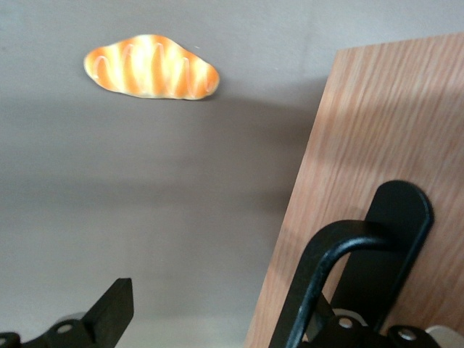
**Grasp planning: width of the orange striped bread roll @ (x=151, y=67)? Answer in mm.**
Roughly 62 mm.

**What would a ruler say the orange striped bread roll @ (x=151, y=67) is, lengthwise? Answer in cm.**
Roughly 13.3 cm at its longest.

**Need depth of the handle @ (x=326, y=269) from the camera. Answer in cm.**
Its depth is about 11.6 cm.

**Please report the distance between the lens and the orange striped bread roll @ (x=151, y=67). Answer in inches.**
11.0 in, roughly.

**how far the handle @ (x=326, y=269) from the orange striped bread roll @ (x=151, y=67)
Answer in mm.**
Estimated: 252 mm.

